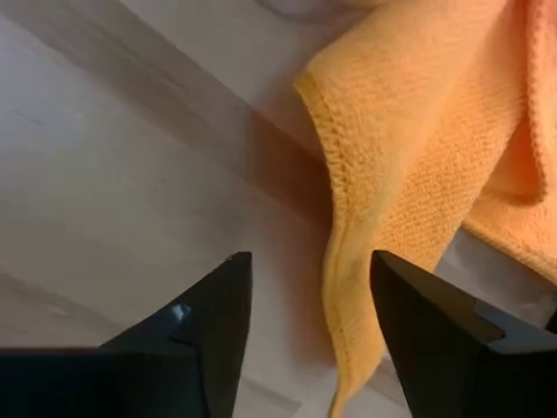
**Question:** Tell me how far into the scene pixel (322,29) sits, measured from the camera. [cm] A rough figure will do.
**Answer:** 11

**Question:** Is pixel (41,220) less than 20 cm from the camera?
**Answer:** Yes

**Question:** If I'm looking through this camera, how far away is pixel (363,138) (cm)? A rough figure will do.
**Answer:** 9

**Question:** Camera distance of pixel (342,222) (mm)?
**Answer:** 99

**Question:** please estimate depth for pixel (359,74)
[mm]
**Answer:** 92

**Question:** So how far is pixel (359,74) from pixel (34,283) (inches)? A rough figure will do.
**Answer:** 4

